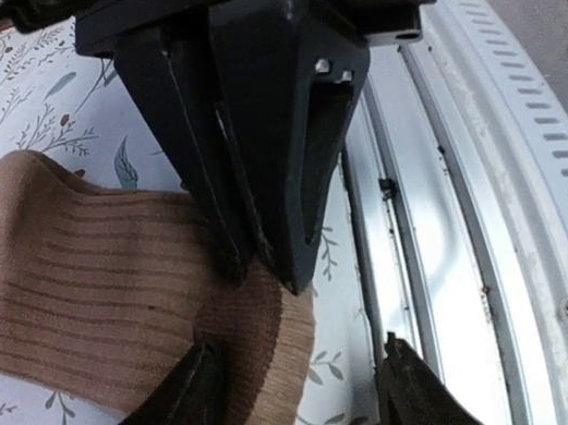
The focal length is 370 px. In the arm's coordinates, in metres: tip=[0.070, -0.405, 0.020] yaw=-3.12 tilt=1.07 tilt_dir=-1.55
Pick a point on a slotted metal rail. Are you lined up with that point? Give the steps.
Slotted metal rail: pixel (478, 183)
Spot straight below the gripper: (300, 355)
Error right in the image ≈ 0.074 m
Error up in the image ≈ 0.065 m
Image right, in the arm's axes = (cos(yaw), sin(yaw)) = (cos(-3.12), sin(-3.12)) = (-1.000, -0.022)
Image up, in the arm's axes = (-sin(yaw), cos(yaw)) = (0.022, -1.000)
Move = error right × image right + error up × image up = 0.074 × (-1.000, -0.022) + 0.065 × (0.022, -1.000) = (-0.073, -0.067) m
Goal = tip + move = (0.070, -0.405) + (-0.073, -0.067) = (-0.003, -0.472) m
Length of the move = √((-0.073)² + (-0.067)²) = 0.099 m
Lined up (within 0.02 m)? 0.099 ≥ 0.02, so no
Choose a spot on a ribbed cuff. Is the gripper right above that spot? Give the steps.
Ribbed cuff: pixel (85, 270)
Spot straight below the gripper: (300, 355)
Error right in the image ≈ -0.078 m
Error up in the image ≈ 0.024 m
Image right, in the arm's axes = (cos(yaw), sin(yaw)) = (cos(-3.12), sin(-3.12)) = (-1.000, -0.022)
Image up, in the arm's axes = (-sin(yaw), cos(yaw)) = (0.022, -1.000)
Move = error right × image right + error up × image up = -0.078 × (-1.000, -0.022) + 0.024 × (0.022, -1.000) = (0.079, -0.022) m
Goal = tip + move = (0.070, -0.405) + (0.079, -0.022) = (0.149, -0.427) m
Length of the move = √(0.079² + (-0.022)²) = 0.082 m
Lined up (within 0.02 m)? 0.082 ≥ 0.02, so no
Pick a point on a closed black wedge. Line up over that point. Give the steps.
Closed black wedge: pixel (269, 129)
Spot straight below the gripper: (300, 355)
Error right in the image ≈ -0.006 m
Error up in the image ≈ 0.039 m
Image right, in the arm's axes = (cos(yaw), sin(yaw)) = (cos(-3.12), sin(-3.12)) = (-1.000, -0.022)
Image up, in the arm's axes = (-sin(yaw), cos(yaw)) = (0.022, -1.000)
Move = error right × image right + error up × image up = -0.006 × (-1.000, -0.022) + 0.039 × (0.022, -1.000) = (0.007, -0.039) m
Goal = tip + move = (0.070, -0.405) + (0.007, -0.039) = (0.077, -0.444) m
Length of the move = √(0.007² + (-0.039)²) = 0.040 m
Lined up already (within 0.02 m)? 0.040 ≥ 0.02, so no
